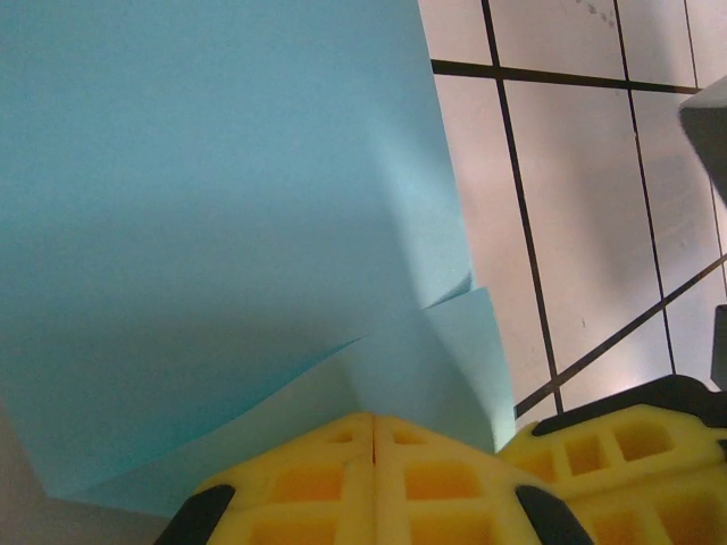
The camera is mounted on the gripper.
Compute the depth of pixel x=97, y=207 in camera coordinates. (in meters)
Maybe 0.069 m.
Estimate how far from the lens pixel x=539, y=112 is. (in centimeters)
It's roughly 15.0 cm from the lens.
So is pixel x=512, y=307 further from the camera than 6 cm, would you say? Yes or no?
yes
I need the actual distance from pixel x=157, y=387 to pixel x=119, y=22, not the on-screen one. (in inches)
Estimated: 2.4 in.
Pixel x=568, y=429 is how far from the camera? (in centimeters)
10.4 cm.
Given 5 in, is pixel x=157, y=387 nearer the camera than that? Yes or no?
yes
